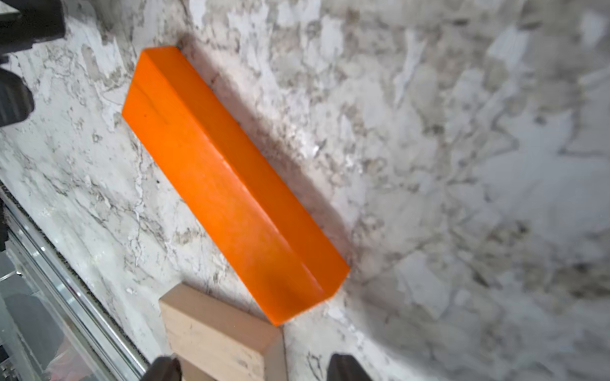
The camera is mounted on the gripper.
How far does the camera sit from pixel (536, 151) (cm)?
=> 7.4 cm.
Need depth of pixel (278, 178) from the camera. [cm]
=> 10.3 cm.
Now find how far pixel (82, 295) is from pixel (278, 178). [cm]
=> 21.7 cm.
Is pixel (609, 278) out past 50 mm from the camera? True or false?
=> True.
